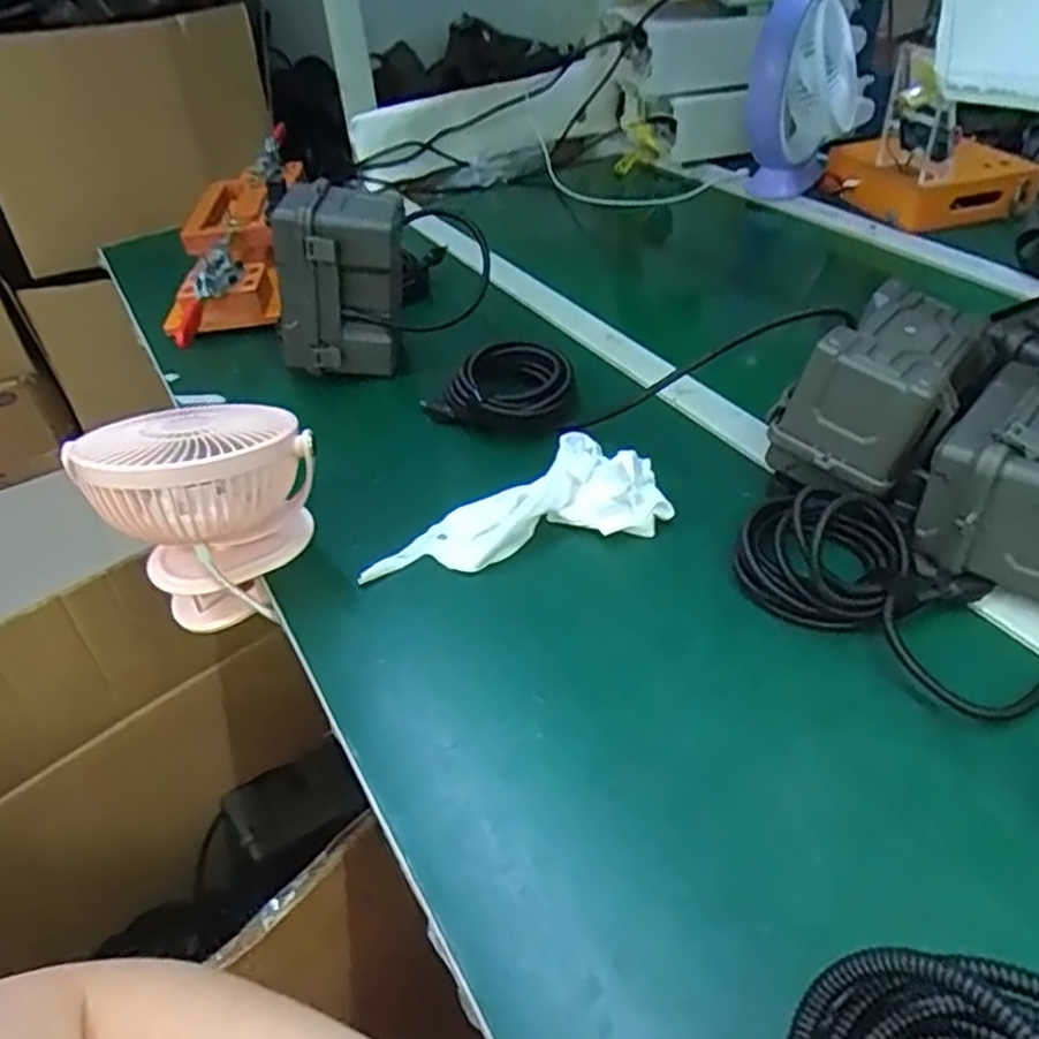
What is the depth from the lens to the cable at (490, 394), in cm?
74.4
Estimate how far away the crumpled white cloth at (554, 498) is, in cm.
62.7
